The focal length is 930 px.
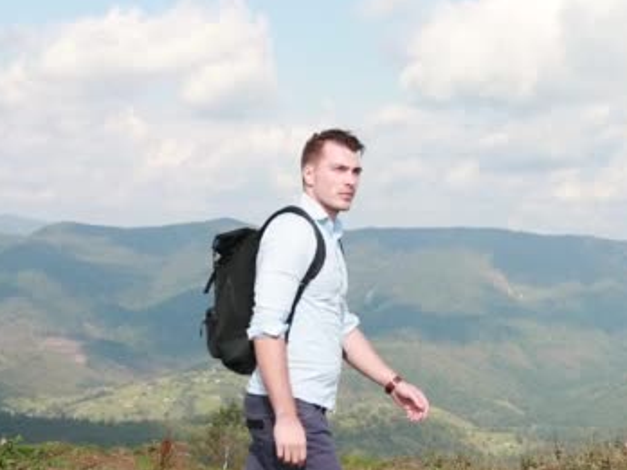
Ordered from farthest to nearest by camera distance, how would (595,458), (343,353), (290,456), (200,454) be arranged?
(200,454) → (595,458) → (343,353) → (290,456)

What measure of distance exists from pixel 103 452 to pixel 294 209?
62.1 feet

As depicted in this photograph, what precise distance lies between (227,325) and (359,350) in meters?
0.91

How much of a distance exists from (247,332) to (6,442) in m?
6.54

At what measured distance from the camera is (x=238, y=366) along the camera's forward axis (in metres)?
4.67

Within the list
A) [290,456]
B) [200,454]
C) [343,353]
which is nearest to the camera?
[290,456]

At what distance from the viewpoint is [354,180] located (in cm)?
475

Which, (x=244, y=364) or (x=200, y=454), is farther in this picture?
(x=200, y=454)

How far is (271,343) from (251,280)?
0.42 m

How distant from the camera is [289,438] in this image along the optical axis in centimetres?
432

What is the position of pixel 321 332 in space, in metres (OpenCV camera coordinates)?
(0.04, 0.49, 4.63)

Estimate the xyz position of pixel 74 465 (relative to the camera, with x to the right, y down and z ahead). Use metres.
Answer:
(-4.80, 4.66, 19.11)

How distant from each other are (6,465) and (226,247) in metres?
6.13

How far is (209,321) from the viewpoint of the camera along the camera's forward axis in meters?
4.87

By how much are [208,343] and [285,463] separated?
0.73 m

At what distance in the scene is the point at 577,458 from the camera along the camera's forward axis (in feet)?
29.2

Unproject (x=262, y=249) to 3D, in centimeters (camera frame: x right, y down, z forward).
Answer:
(-25, 7, 455)

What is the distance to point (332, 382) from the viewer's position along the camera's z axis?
4733 millimetres

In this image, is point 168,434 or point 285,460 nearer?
point 285,460

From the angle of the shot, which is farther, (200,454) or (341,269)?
(200,454)

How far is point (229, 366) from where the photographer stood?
4669mm

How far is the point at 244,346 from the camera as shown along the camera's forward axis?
4594mm

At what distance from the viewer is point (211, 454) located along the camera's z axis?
3740 cm
